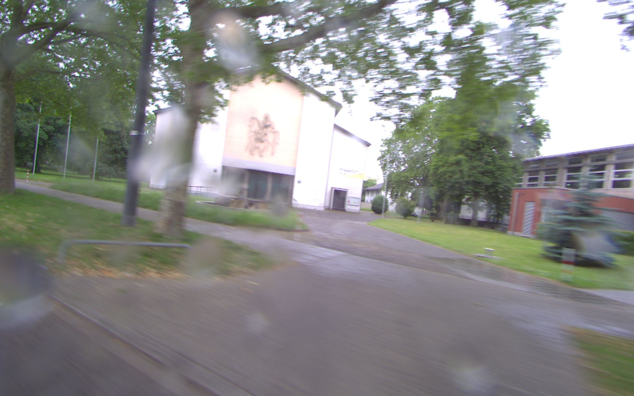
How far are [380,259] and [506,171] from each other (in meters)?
26.2

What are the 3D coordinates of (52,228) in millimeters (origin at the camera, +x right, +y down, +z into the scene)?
(-6258, 482, 7684)

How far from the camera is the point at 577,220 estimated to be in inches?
496

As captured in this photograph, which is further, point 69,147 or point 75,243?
point 69,147

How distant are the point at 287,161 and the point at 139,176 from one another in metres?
28.3

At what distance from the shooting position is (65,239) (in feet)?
21.0

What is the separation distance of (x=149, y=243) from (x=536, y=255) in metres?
14.8

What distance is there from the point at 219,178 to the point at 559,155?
116 feet

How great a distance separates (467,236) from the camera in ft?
67.3

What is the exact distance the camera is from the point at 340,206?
45.8m

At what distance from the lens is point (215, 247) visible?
723 centimetres

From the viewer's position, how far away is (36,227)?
24.6ft

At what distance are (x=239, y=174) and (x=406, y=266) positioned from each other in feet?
102

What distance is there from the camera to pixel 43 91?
19922mm

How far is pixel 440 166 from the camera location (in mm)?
31981

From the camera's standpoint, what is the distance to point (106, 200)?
17.4m

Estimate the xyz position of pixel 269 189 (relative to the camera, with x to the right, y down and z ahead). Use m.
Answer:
(-5.65, -1.89, 37.57)

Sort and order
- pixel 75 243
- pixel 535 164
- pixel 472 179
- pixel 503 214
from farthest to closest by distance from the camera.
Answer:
pixel 535 164
pixel 503 214
pixel 472 179
pixel 75 243

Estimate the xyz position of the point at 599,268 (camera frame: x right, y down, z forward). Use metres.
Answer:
(10.40, 2.20, 12.07)

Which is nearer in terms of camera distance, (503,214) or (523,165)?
(503,214)

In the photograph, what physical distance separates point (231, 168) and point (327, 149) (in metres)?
11.0

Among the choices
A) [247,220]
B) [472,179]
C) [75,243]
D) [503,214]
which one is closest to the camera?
[75,243]

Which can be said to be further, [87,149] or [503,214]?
[87,149]
